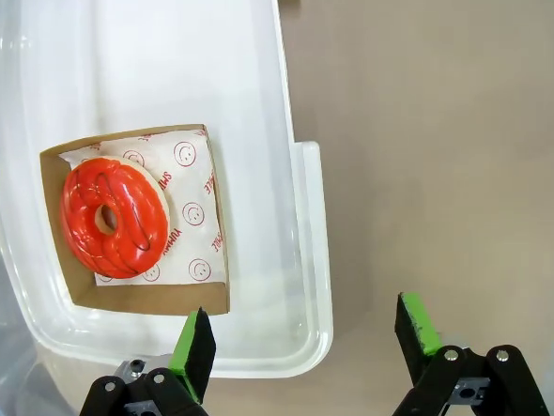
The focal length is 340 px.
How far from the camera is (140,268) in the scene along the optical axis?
222mm

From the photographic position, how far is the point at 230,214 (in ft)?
0.777

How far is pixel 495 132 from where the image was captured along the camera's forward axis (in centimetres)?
24.4

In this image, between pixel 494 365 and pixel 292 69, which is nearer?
pixel 494 365

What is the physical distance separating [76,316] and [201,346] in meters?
0.211

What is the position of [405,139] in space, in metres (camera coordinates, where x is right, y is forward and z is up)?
(0.096, 0.240, 0.051)

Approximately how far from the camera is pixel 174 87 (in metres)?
0.215

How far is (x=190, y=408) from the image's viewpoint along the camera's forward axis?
0.261ft

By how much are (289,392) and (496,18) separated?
1.258 feet

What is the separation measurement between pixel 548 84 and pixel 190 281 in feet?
1.182

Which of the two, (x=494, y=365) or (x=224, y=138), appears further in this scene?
(x=224, y=138)

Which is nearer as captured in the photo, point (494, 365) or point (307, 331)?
point (494, 365)

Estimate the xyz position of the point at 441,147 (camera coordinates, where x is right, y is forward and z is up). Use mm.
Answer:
(129, 243, 47)

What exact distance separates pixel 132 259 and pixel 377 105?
204 mm

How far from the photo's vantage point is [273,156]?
22.8 centimetres

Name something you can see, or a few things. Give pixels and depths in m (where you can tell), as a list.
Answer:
- red donut (114, 216)
- cardboard boat (76, 291): 0.236 m

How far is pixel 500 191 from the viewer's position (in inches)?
10.00

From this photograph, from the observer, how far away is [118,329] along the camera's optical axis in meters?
0.254
